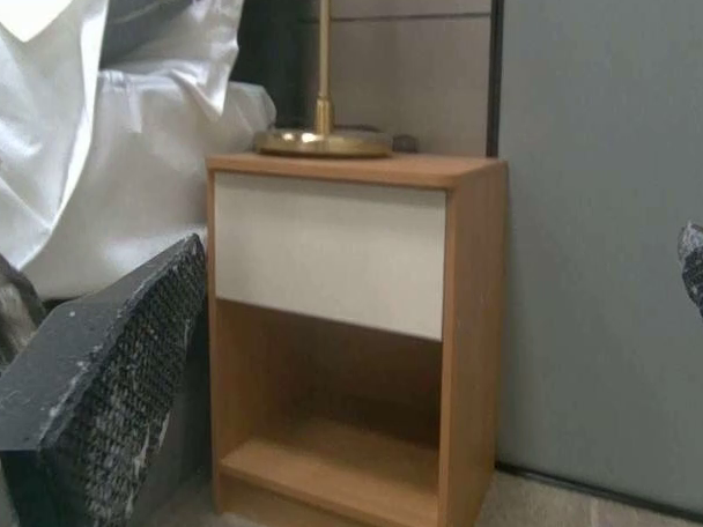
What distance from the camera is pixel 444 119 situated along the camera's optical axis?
1.05m

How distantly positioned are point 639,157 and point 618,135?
47 millimetres

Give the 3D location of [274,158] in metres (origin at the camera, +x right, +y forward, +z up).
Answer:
(-0.118, 0.866, 0.120)

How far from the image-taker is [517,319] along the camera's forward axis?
108.3cm

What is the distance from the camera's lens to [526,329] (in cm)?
108.0

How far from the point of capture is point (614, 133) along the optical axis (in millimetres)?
939

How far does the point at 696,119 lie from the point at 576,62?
0.679 ft

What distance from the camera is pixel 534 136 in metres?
1.00

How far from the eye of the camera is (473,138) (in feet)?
3.40

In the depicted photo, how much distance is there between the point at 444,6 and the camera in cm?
100.7

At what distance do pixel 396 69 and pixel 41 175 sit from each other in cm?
68.9

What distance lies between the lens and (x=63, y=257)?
0.63 m

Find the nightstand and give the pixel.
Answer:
(355, 339)

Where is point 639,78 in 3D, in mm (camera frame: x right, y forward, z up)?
(485, 904, 234)

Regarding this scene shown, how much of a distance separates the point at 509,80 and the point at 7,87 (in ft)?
2.55
